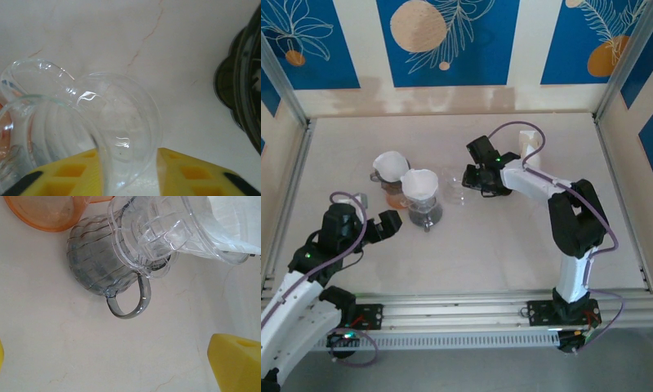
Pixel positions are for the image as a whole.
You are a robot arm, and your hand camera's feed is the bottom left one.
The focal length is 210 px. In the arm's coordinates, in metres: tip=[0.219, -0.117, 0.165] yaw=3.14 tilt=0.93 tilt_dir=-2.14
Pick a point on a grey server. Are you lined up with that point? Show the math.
Grey server: at (96, 262)
Going straight down, the gripper lands at: (20, 338)
Error right in the image ~ 0.057 m
Error up in the image ~ 0.077 m
Image right, in the arm's axes = (cos(yaw), sin(yaw)) = (cos(3.14), sin(3.14)) = (-1.000, 0.002)
Image up, in the arm's axes = (-sin(yaw), cos(yaw)) = (-0.002, -1.000)
Move = error right * image right + error up * image up = 0.057 * (-1.000, 0.002) + 0.077 * (-0.002, -1.000) = (-0.057, -0.077) m
Goal = tip + move = (0.219, -0.117) + (-0.057, -0.077) = (0.162, -0.194) m
Length of the move = sqrt((-0.057)**2 + (-0.077)**2) = 0.096 m
Lined up (within 0.02 m)? 0.096 >= 0.02, so no
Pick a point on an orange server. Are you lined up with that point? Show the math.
Orange server: at (38, 201)
Going straight down, the gripper lands at: (20, 338)
Error right in the image ~ 0.004 m
Error up in the image ~ 0.162 m
Image right, in the arm's axes = (cos(yaw), sin(yaw)) = (cos(3.14), sin(3.14)) = (-1.000, 0.002)
Image up, in the arm's axes = (-sin(yaw), cos(yaw)) = (-0.002, -1.000)
Move = error right * image right + error up * image up = 0.004 * (-1.000, 0.002) + 0.162 * (-0.002, -1.000) = (-0.004, -0.162) m
Goal = tip + move = (0.219, -0.117) + (-0.004, -0.162) = (0.215, -0.279) m
Length of the move = sqrt((-0.004)**2 + (-0.162)**2) = 0.162 m
Lined up (within 0.02 m)? 0.162 >= 0.02, so no
